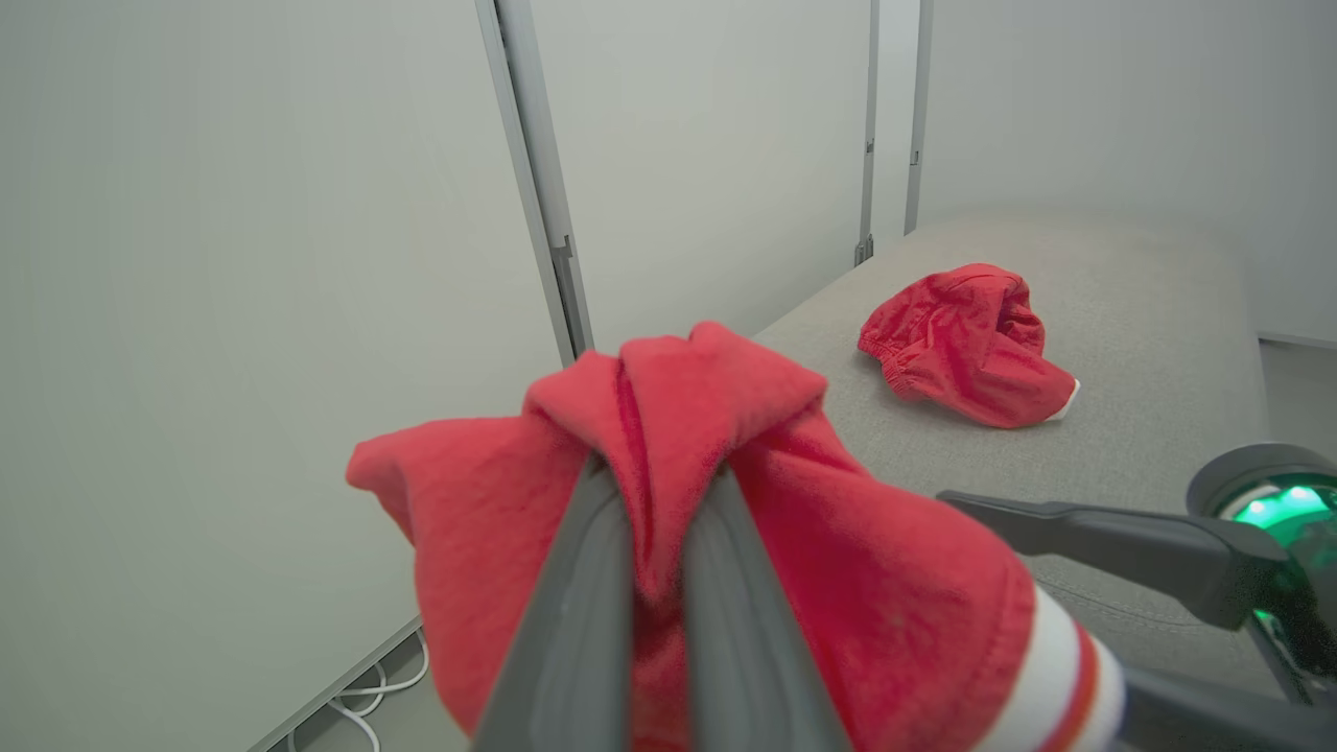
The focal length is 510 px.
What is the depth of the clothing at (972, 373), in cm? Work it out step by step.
Physical span ≈ 15.5 cm
Edge pixels: (923, 279), (1000, 426)
Span in pixels = √((1000 − 923)² + (426 − 279)²) = 166 px
Depth = focal length × physical span / span in pixels = 510 × 15.5 / 166 = 47.6 cm
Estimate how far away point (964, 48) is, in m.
1.16
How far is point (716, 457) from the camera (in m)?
0.08
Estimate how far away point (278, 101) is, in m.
0.47
